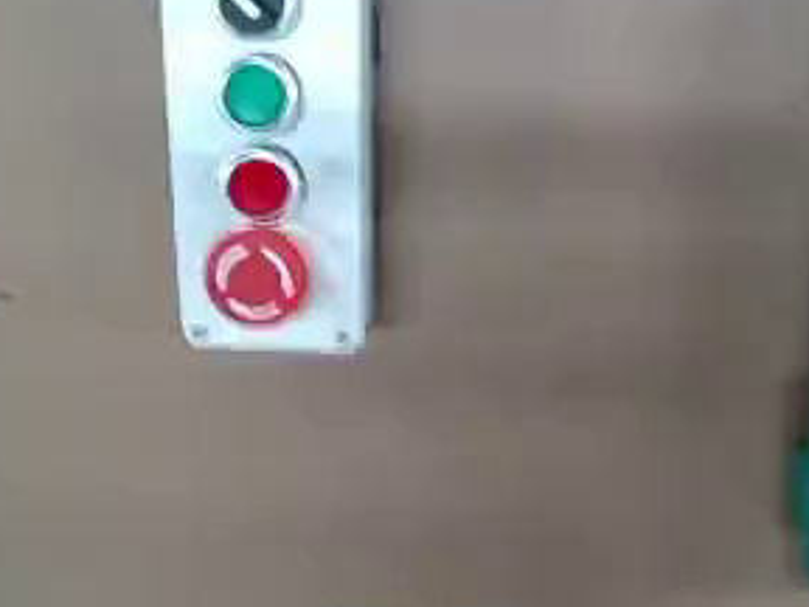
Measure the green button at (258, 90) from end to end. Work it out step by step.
Real size ≈ 2.5 cm
Endpoints: (258, 60), (258, 130)
Apparent size = 130 - 60 = 70 px
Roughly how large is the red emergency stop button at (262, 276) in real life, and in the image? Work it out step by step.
Real size ≈ 3.7 cm
Endpoints: (206, 276), (307, 276)
Apparent size = 307 - 206 = 101 px
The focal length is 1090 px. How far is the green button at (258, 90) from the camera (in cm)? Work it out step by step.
Depth = focal length · real size / apparent size = 1090 · 2.5 / 70 = 38.9 cm
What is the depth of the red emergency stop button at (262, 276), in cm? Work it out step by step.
Depth = focal length · real size / apparent size = 1090 · 3.7 / 101 = 39.9 cm
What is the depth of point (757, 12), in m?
0.45
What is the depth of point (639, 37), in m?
0.46
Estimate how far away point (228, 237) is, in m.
0.40
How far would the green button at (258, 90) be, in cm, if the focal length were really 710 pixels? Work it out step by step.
Depth = focal length · real size / apparent size = 710 · 2.5 / 70 = 25.4 cm
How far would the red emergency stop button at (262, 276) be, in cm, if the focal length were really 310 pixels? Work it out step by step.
Depth = focal length · real size / apparent size = 310 · 3.7 / 101 = 11.4 cm
